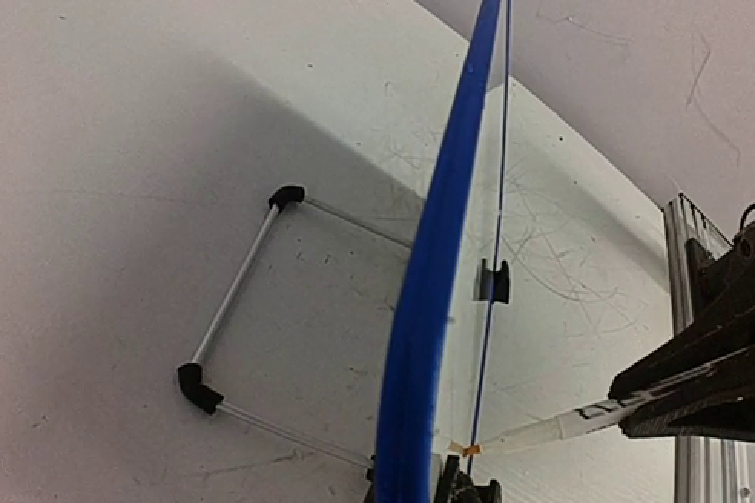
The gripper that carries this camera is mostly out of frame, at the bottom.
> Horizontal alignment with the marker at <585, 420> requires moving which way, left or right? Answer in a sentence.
Relative to my fingers, the marker at <585, 420> is on my right.
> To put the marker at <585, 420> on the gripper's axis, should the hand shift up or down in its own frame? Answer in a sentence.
To aim directly at the marker at <585, 420>, the end effector must shift, in its own frame, down.
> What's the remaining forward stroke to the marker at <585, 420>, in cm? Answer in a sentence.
The forward offset of the marker at <585, 420> from the gripper's fingertips along the approach axis is 6.1 centimetres.
